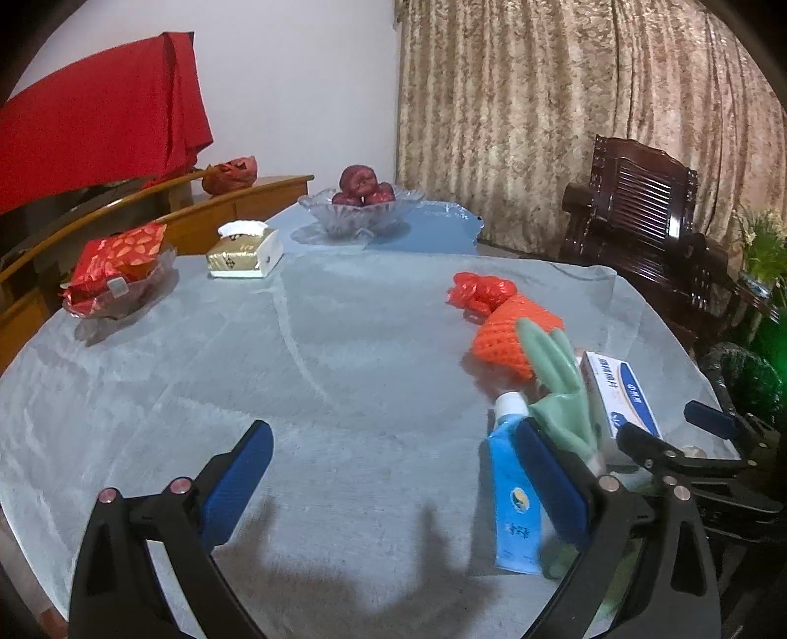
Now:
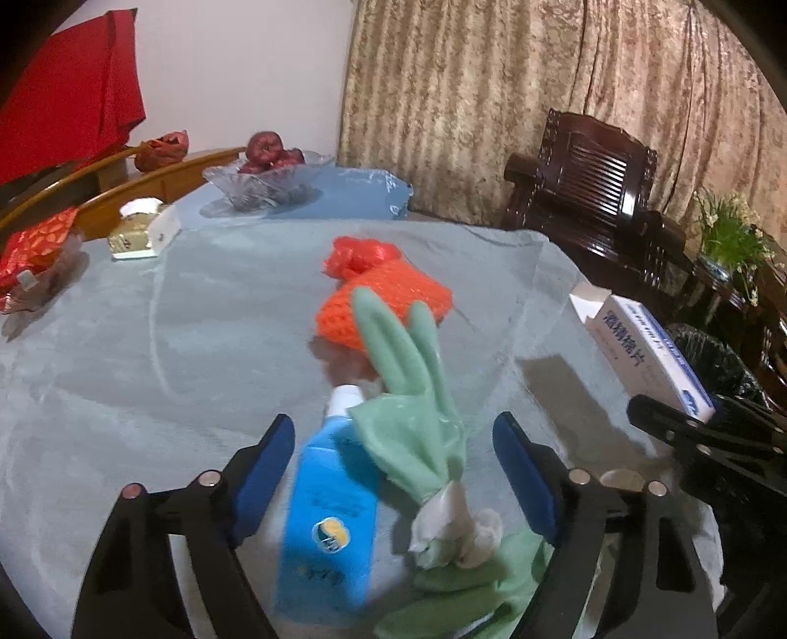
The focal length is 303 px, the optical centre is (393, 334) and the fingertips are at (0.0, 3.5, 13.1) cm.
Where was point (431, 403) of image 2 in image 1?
[584, 399]
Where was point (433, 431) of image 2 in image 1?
[585, 418]
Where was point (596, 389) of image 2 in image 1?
[664, 396]
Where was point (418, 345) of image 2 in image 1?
[568, 359]
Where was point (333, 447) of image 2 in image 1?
[507, 437]
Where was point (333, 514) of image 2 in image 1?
[518, 485]
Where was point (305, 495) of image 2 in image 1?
[500, 472]
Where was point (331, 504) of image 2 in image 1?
[515, 478]
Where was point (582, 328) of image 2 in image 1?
[651, 348]
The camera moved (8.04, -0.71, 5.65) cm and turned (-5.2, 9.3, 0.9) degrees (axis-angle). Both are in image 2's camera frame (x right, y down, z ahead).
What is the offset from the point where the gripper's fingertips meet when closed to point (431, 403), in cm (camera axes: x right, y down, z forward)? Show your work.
Same point in image 1: (584, 399)
Lens distortion: too large to triangulate
Depth by eye ≈ 13.5 cm
Right of the camera = (x - centre x) * depth / focal length = (431 - 393) * 13.5 / 303 = 1.7 cm
Down from the camera = (y - centre y) * depth / focal length = (403 - 334) * 13.5 / 303 = 3.1 cm
Offset = (right, down, depth) - fingertips = (1.7, 3.1, 13.5) - (0.0, 3.5, 13.1) = (1.7, -0.4, 0.4) cm
Is that point where the fingertips would close? maybe
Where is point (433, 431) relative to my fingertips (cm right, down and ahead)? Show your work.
Same point in image 1: (585, 418)
Lens distortion: too large to triangulate
Depth by eye ≈ 13.1 cm
Right of the camera ≈ 1.8 cm
Down from the camera ≈ 4.4 cm
Offset = (right, down, depth) - fingertips = (1.8, 4.4, 13.1) - (0.0, 3.5, 13.1) = (1.8, 0.9, 0.0) cm
Is that point where the fingertips would close? yes
